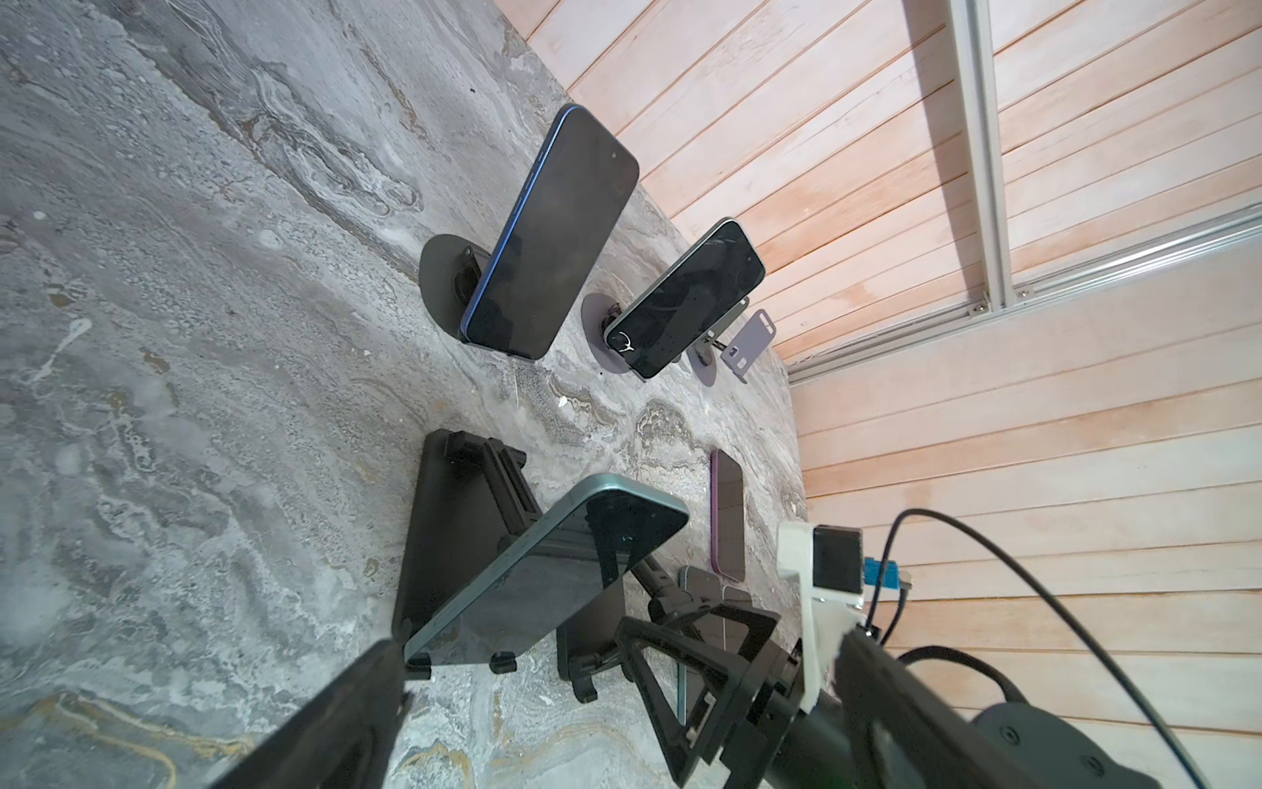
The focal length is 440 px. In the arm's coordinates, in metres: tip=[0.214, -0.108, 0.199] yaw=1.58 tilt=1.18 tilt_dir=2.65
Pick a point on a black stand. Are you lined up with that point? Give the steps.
Black stand: pixel (449, 532)
Going straight down, the gripper lands at: (310, 651)
Offset right in the picture ≈ 0.055 m
Offset up in the picture ≈ 0.058 m
Picture right, in the arm's axes = (cos(yaw), sin(yaw)) = (cos(1.58), sin(1.58)) = (-0.009, 1.000)
Picture up, in the arm's axes = (-sin(yaw), cos(yaw)) = (-1.000, -0.009)
Move = offset right · picture right + offset up · picture up = 0.055 · (-0.009, 1.000) + 0.058 · (-1.000, -0.009) = (-0.058, 0.054) m
New position = tip + move = (0.214, -0.108) + (-0.058, 0.054) = (0.156, -0.054) m
Distance to move = √((-0.058)² + 0.054²) = 0.079 m
Lined up (within 0.02 m)? 0.079 ≥ 0.02, so no
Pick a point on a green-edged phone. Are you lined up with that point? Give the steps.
Green-edged phone: pixel (545, 580)
Going straight down, the gripper lands at: (310, 651)
Offset right in the picture ≈ 0.059 m
Offset up in the picture ≈ 0.026 m
Picture right, in the arm's axes = (cos(yaw), sin(yaw)) = (cos(1.58), sin(1.58)) = (-0.009, 1.000)
Picture up, in the arm's axes = (-sin(yaw), cos(yaw)) = (-1.000, -0.009)
Move = offset right · picture right + offset up · picture up = 0.059 · (-0.009, 1.000) + 0.026 · (-1.000, -0.009) = (-0.027, 0.059) m
New position = tip + move = (0.214, -0.108) + (-0.027, 0.059) = (0.187, -0.049) m
Distance to move = √((-0.027)² + 0.059²) = 0.065 m
Lined up (within 0.02 m)? 0.065 ≥ 0.02, so no
